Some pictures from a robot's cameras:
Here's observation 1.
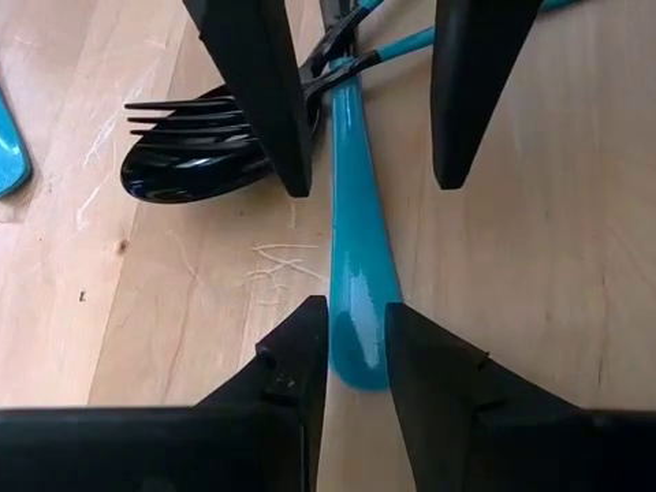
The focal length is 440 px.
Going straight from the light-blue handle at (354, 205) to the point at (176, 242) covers 0.058 m.
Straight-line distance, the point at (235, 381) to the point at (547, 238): 0.086 m.
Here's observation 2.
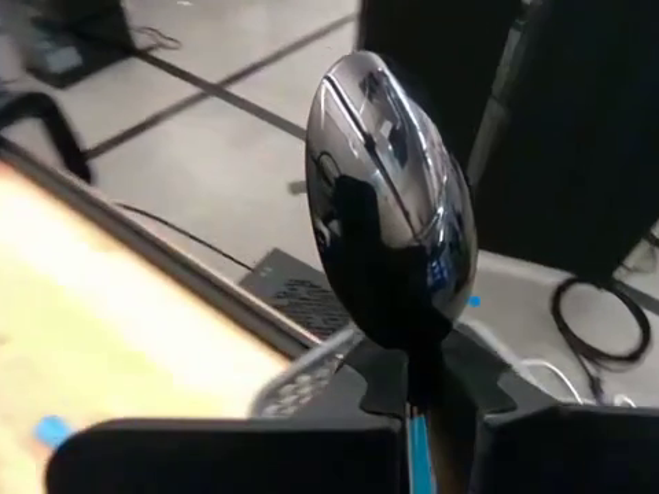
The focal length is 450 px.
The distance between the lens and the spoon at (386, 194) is 0.083 m.
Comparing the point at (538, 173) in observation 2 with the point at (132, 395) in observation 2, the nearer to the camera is the point at (132, 395) in observation 2.
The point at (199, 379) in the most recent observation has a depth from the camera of 0.361 m.
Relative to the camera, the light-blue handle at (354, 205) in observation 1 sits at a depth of 0.122 m.
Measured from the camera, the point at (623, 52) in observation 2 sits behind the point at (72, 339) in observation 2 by 0.518 m.
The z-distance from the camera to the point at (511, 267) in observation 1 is 0.113 m.
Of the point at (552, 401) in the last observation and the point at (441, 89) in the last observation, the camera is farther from the point at (441, 89) in the last observation.
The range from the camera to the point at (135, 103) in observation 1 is 0.160 m.
